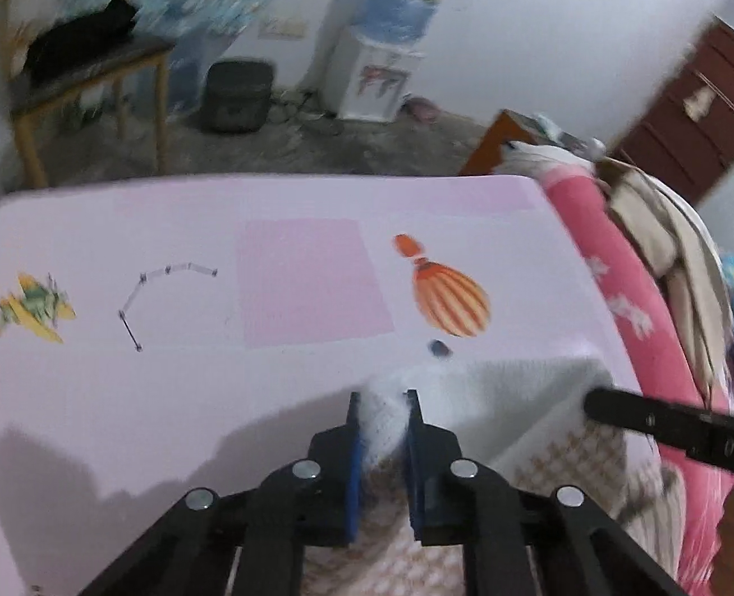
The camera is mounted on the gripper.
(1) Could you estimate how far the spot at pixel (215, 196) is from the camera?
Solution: Its depth is about 215mm.
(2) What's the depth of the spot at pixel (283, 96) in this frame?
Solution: That's 1180mm.
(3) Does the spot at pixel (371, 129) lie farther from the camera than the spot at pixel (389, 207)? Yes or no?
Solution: Yes
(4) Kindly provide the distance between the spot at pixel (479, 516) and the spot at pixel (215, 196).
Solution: Looks like 234mm.
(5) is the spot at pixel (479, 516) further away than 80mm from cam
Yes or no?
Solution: No
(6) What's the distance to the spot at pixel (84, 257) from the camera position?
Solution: About 155mm from the camera.
